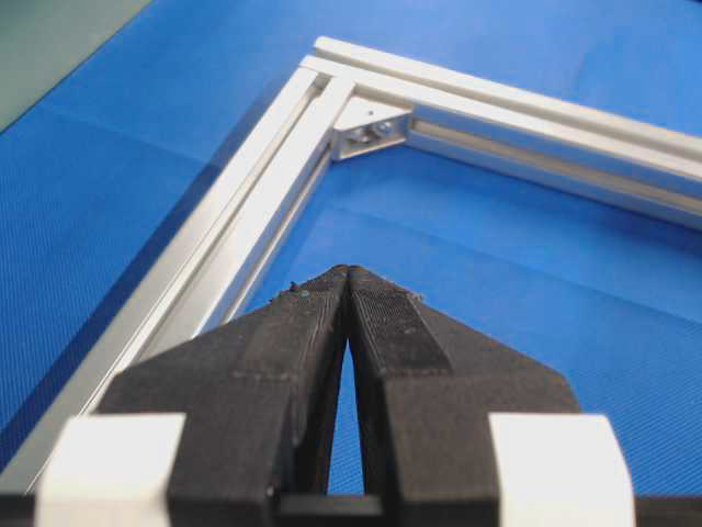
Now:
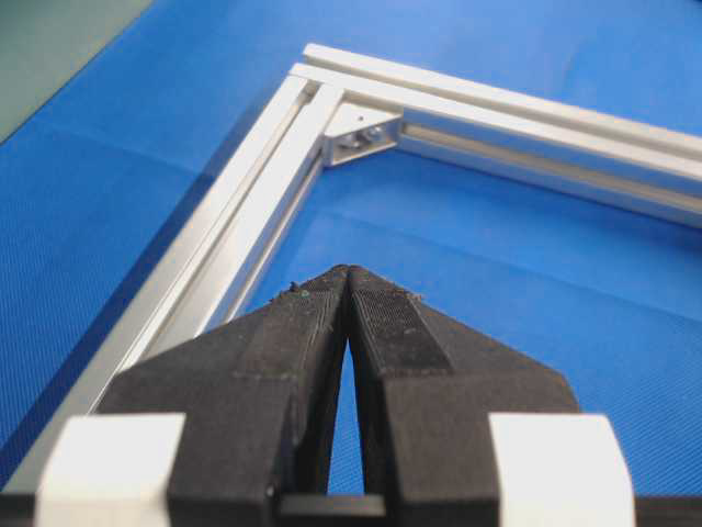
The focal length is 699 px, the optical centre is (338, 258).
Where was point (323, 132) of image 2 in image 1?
[332, 125]
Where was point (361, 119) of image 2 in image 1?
[371, 113]
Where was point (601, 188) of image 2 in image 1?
[611, 189]
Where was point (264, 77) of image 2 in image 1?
[272, 70]
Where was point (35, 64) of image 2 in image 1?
[41, 51]
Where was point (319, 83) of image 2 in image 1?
[329, 76]
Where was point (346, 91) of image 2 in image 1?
[356, 85]
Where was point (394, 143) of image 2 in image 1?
[403, 139]
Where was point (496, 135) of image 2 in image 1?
[506, 133]
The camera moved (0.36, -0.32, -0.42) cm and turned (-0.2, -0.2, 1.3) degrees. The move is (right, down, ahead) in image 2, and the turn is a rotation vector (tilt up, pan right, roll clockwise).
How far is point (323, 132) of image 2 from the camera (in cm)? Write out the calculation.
Same point in image 1: (332, 125)
Lens distortion: small
Without the rotation = (332, 125) rotated by (0.2, 0.2, -1.3) degrees = (331, 123)
Parallax in y = 123 - 132 = -9 px, too small to triangulate
Estimated depth ≈ 31.4 cm
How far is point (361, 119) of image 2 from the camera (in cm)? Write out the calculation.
Same point in image 1: (371, 113)
Lens distortion: small
Without the rotation = (371, 113) rotated by (0.2, 0.2, -1.3) degrees = (370, 110)
Parallax in x = 370 - 361 = 9 px, too small to triangulate
Estimated depth ≈ 32.4 cm
